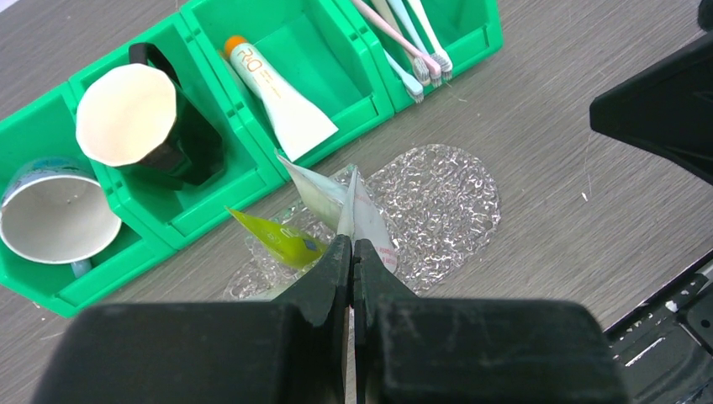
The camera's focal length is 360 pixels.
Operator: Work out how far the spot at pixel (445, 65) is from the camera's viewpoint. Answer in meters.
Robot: Looks like 0.304 m.
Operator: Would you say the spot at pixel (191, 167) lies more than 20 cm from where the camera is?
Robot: yes
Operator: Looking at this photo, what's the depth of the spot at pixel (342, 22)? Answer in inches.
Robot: 12.1 in, roughly.
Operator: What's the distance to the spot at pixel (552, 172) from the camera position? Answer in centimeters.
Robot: Approximately 33.7 cm.
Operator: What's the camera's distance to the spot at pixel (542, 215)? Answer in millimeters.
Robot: It's 330 mm away.
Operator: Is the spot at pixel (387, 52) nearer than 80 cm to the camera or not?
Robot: yes
